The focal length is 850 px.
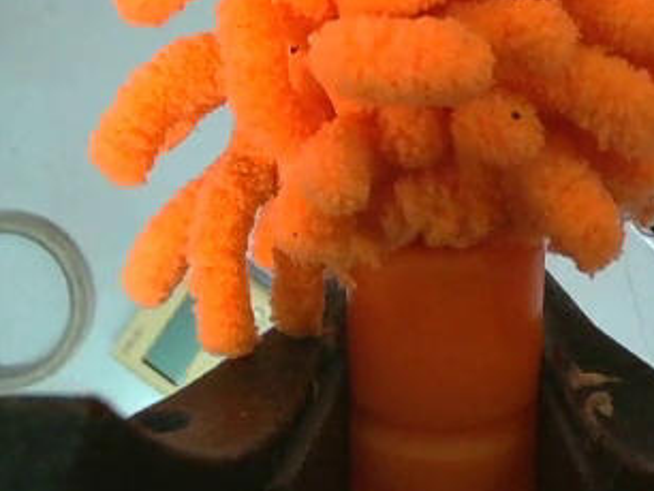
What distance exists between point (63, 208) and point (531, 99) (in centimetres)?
44.3

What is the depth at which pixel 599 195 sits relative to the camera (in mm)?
82

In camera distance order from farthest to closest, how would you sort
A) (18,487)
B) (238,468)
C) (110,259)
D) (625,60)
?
(110,259)
(625,60)
(238,468)
(18,487)

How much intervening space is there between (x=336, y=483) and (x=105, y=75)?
427 millimetres

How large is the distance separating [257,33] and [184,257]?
31 mm

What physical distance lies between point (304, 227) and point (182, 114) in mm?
22

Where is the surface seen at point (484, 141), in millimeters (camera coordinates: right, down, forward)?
(15, -10, 78)

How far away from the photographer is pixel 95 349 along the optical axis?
1.607 ft

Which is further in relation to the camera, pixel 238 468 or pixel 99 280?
pixel 99 280

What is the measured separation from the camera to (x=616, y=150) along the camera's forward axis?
7.9cm

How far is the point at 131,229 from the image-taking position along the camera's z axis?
19.08 inches

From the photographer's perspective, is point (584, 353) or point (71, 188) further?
point (71, 188)

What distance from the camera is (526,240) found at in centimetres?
8.9

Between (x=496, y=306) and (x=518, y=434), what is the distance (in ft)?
0.053

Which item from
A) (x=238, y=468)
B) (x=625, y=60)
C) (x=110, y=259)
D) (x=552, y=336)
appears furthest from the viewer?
(x=110, y=259)

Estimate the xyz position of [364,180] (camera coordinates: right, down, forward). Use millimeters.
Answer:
(4, -6, 81)

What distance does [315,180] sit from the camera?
0.080m

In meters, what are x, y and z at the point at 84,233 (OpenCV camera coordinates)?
(-0.131, -0.008, 0.490)

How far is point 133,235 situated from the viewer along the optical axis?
19.06 inches

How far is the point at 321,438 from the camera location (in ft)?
0.275

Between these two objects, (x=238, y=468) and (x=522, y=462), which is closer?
(x=238, y=468)

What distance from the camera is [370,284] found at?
0.309ft

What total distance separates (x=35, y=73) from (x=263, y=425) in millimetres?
458
